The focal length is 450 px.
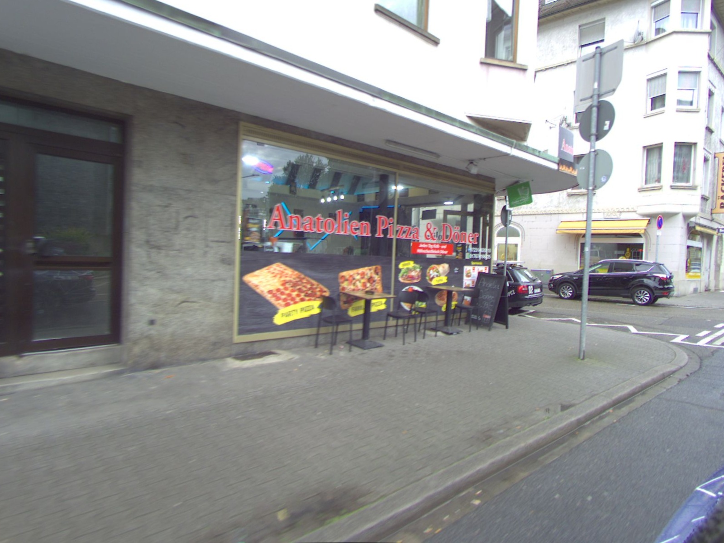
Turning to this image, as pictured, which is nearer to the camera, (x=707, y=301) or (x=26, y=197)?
(x=26, y=197)

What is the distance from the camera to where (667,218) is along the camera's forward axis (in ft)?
66.7

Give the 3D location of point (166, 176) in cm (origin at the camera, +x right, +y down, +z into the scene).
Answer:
(-219, -102, 497)

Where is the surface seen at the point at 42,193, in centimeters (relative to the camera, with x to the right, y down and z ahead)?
(-324, -76, 446)

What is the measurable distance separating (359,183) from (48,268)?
28.1ft

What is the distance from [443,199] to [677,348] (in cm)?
562

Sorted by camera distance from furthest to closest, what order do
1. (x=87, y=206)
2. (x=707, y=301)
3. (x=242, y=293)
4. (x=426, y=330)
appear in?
(x=707, y=301) → (x=426, y=330) → (x=242, y=293) → (x=87, y=206)

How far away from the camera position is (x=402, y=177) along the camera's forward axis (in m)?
7.92

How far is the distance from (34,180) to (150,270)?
54.0 inches

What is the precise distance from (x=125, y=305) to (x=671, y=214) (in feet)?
73.5

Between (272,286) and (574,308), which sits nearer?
(272,286)

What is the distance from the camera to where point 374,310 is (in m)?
7.23

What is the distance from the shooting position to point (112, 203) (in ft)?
16.1

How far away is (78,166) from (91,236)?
72 centimetres

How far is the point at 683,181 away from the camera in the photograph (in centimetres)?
2001

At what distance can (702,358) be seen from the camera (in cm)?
779

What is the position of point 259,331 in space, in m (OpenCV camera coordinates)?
(-1.33, 0.74, 5.80)

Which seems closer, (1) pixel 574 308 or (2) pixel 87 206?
(2) pixel 87 206

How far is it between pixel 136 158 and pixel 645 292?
59.6 feet

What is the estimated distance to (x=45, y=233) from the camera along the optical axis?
451 centimetres

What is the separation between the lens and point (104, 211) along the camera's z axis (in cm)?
489

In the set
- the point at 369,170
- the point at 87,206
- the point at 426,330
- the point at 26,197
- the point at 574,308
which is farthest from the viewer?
the point at 574,308

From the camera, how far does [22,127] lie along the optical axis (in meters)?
4.31
